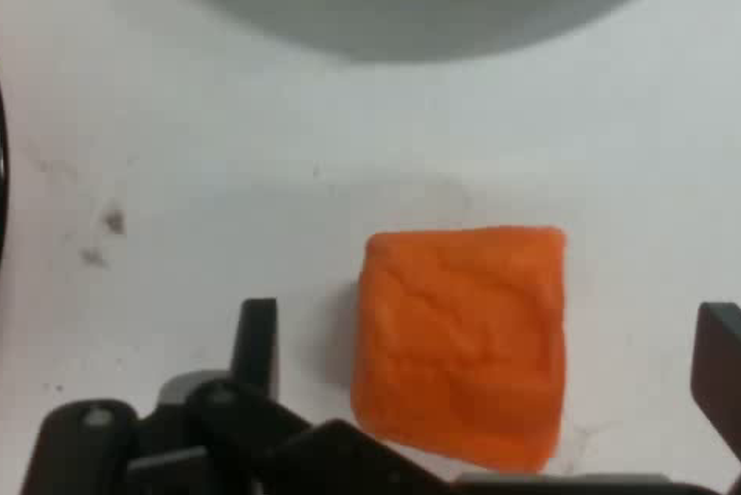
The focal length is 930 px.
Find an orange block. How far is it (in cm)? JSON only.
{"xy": [461, 349], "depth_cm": 20.3}
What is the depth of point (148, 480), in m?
0.114
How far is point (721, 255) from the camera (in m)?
0.263
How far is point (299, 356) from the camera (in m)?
0.260
